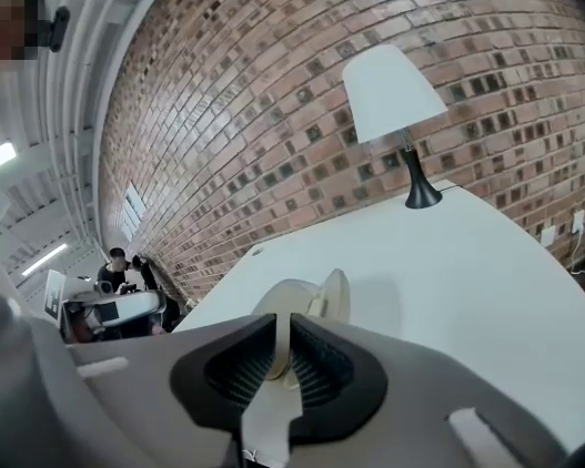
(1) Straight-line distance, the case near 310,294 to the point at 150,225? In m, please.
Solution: 1.558
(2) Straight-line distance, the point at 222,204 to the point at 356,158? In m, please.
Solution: 0.605
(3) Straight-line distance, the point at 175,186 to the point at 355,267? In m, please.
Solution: 0.991
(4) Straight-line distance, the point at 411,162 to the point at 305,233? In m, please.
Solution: 0.390
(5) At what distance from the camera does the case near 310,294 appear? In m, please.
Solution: 0.266
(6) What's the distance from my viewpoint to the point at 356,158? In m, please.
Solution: 0.470
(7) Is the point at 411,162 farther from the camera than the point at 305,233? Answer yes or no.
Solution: No.
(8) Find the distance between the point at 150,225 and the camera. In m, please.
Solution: 1.180
